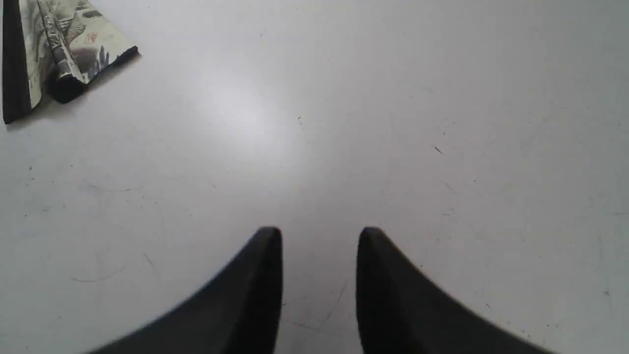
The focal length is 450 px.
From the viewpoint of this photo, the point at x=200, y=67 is 0.443 m away.
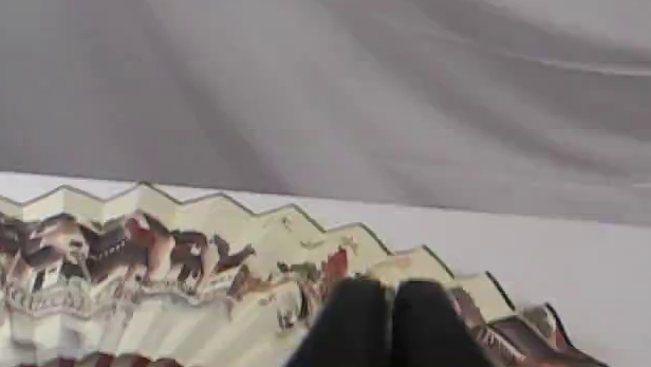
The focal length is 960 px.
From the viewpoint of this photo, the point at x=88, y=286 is 0.624 m away.
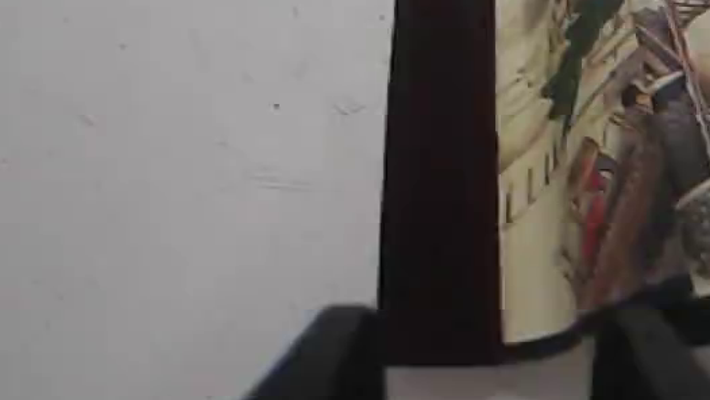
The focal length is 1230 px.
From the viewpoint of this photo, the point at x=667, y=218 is 0.235 m away.
